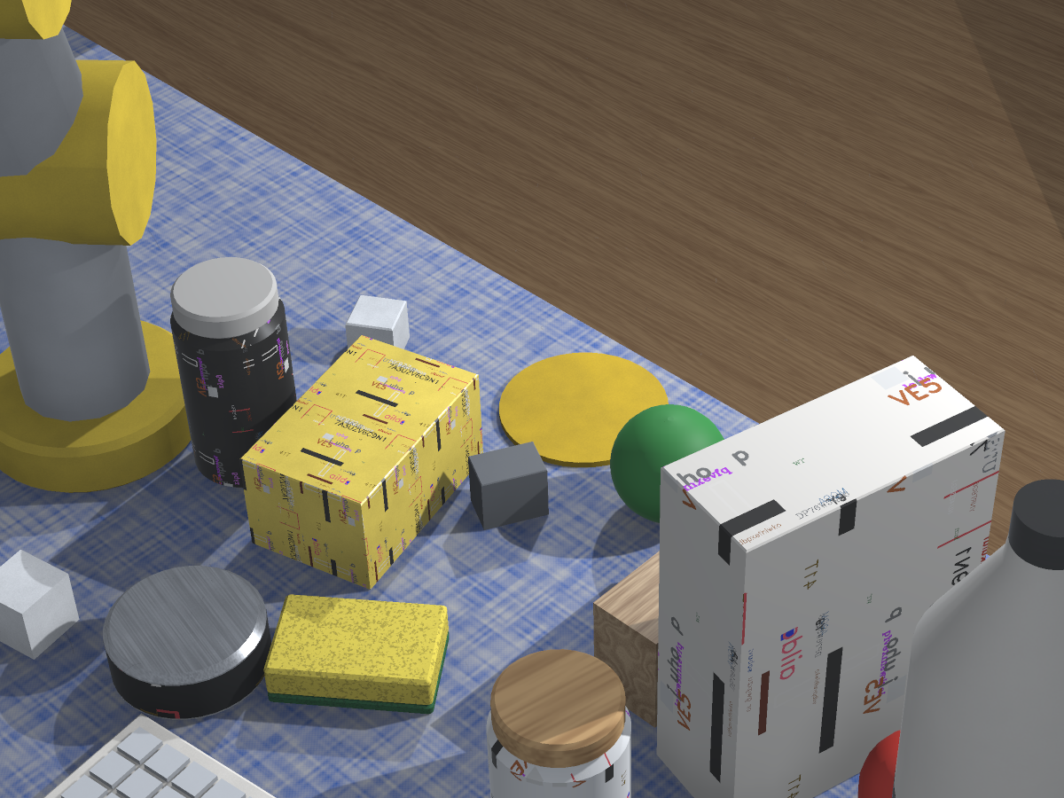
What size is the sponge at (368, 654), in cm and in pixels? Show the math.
Real size ≈ 9.0 cm
Edges: (270, 647), (444, 660)
Size in pixels = √((444 − 270)² + (660 − 647)²) = 174 px
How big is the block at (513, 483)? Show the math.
Real size ≈ 4.5 cm
Edges: (470, 494), (547, 476)
Size in pixels = √((547 − 470)² + (494 − 476)²) = 79 px
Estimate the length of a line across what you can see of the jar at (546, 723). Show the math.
Real size ≈ 6.4 cm
Edges: (487, 723), (630, 723)
Size in pixels = 630 − 487 = 143 px
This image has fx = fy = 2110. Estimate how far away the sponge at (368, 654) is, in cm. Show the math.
Depth = focal length × real size / size in pixels = 2110 × 9.0 / 174 = 109.1 cm
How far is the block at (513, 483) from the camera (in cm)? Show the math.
Depth = focal length × real size / size in pixels = 2110 × 4.5 / 79 = 120.2 cm
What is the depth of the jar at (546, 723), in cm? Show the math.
Depth = focal length × real size / size in pixels = 2110 × 6.4 / 143 = 94.4 cm
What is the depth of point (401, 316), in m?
1.298
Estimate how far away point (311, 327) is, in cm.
133.5
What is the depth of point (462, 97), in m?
2.716
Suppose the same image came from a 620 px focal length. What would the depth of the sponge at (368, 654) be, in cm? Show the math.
Depth = focal length × real size / size in pixels = 620 × 9.0 / 174 = 32.1 cm
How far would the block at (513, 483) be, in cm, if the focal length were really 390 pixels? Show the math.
Depth = focal length × real size / size in pixels = 390 × 4.5 / 79 = 22.2 cm
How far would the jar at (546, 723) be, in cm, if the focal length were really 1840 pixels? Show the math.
Depth = focal length × real size / size in pixels = 1840 × 6.4 / 143 = 82.3 cm
